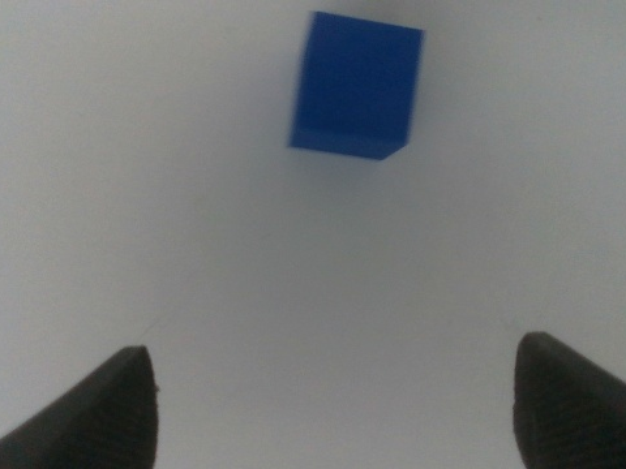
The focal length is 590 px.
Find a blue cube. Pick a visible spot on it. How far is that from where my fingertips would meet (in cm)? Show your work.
Where the fingertips would meet: at (340, 388), depth ≈ 11.9 cm
Blue cube: at (354, 85), depth ≈ 24.3 cm
Ahead = object depth - fingertip depth = 24.3 - 11.9 = 12.4 cm
Right of the fingertips ≈ 1.0 cm
Down from the fingertips ≈ -9.3 cm
Total distance = √(ahead² + right² + down²) = √(12.4² + 1.0² + (-9.3)²) = 15.5 cm
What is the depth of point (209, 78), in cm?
28.6
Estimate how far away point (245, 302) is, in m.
0.286
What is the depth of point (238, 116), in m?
0.288
